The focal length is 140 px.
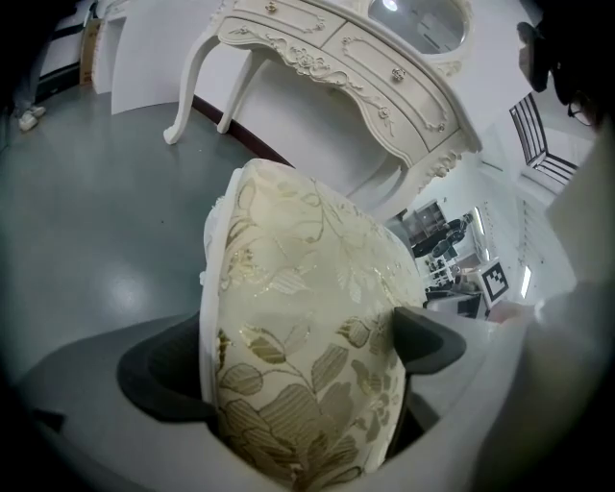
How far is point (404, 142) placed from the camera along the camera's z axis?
0.981 feet

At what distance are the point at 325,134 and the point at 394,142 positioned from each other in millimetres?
535

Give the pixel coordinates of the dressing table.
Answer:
(336, 59)

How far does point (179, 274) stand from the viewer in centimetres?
35.1

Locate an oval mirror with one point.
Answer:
(423, 24)

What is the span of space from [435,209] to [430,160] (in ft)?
13.704

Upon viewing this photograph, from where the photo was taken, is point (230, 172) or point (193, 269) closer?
point (193, 269)

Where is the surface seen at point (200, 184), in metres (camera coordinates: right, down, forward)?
(-0.451, -0.254, 0.508)

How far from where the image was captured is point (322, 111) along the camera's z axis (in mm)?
624

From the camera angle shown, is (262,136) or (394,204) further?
(262,136)

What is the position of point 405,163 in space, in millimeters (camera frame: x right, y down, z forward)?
(280, -229, 337)

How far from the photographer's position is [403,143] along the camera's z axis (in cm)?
30.2

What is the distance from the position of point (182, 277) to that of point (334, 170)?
0.894m

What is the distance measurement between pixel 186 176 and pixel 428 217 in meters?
4.722

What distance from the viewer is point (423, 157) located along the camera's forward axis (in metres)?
0.303

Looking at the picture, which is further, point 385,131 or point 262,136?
point 262,136

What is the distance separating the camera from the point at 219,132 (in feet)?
2.450

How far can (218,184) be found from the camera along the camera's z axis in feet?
1.852

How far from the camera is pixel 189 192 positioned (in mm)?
461
